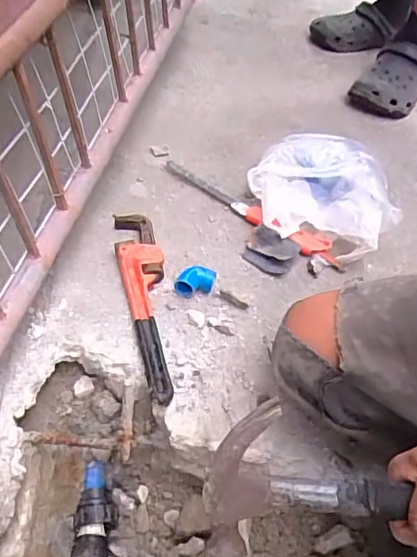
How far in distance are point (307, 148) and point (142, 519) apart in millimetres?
518

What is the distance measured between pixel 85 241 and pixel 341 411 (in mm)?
374

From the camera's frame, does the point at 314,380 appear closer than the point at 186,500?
Yes

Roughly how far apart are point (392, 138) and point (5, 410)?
0.749 m

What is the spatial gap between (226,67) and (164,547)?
78.2 cm

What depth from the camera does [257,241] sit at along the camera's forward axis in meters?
0.706

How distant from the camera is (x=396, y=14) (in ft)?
3.439

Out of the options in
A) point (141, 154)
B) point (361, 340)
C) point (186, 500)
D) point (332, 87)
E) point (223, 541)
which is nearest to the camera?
point (223, 541)

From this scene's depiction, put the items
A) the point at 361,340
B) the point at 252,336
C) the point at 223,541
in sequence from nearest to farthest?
1. the point at 223,541
2. the point at 361,340
3. the point at 252,336

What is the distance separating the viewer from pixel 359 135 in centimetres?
90.5

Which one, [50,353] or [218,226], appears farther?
[218,226]

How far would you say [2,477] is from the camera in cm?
47.7

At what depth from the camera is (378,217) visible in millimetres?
698

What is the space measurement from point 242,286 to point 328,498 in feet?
1.094

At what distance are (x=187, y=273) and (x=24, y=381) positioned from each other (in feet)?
0.729

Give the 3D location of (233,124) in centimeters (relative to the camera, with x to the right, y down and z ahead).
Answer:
(4.2, -25.6, 89.2)

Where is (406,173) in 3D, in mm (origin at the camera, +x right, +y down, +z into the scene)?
(317, -168, 863)

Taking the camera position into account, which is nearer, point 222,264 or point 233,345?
point 233,345

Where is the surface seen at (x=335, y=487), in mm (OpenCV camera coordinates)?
(91, 149, 378)

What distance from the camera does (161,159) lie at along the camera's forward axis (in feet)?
2.607

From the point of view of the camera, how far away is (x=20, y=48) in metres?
0.478

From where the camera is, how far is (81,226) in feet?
2.241

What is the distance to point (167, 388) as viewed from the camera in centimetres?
55.8
